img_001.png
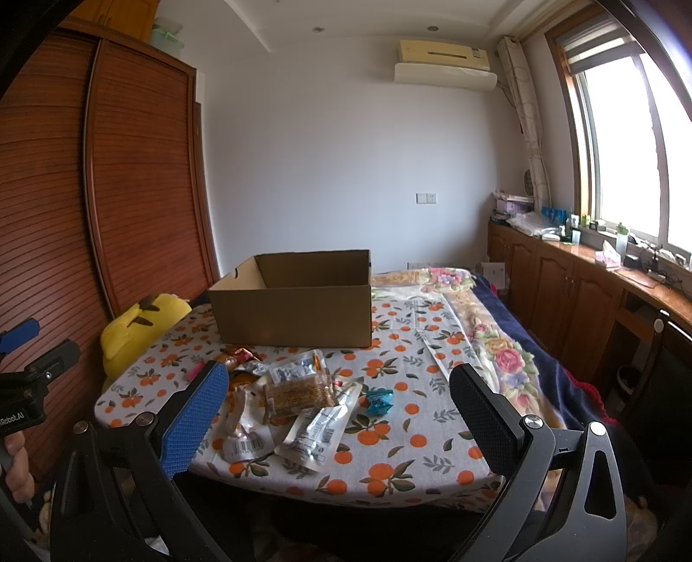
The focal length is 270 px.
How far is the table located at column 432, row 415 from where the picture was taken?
31.0 cm
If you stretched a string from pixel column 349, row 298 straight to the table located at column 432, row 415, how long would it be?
22.6 cm
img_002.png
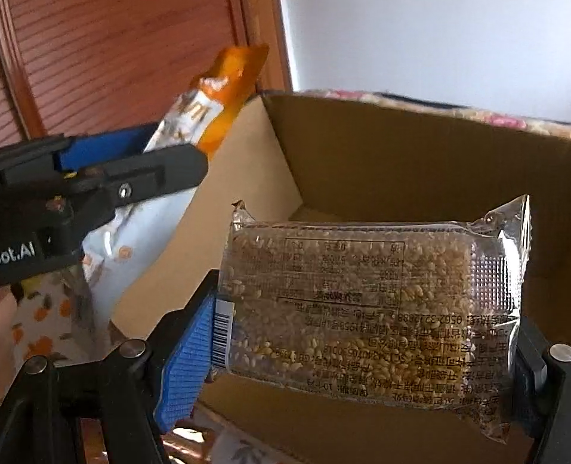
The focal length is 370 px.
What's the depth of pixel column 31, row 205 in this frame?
8.9 cm
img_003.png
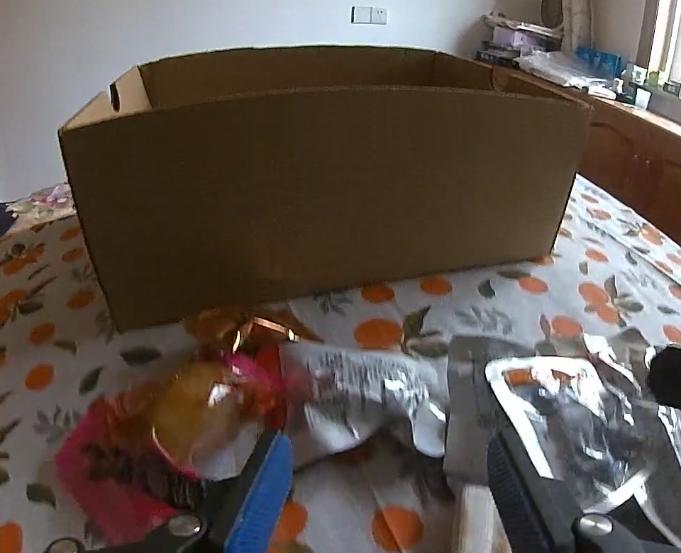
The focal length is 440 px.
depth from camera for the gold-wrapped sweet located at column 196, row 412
15.3 cm
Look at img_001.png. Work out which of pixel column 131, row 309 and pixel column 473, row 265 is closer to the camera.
Pixel column 131, row 309
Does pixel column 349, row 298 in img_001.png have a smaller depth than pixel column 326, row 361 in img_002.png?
No
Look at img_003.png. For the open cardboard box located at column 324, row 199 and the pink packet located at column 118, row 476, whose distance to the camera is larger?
The open cardboard box
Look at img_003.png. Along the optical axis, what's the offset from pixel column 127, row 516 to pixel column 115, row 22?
131.2 cm
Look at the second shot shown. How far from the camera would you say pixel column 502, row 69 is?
143.7 cm
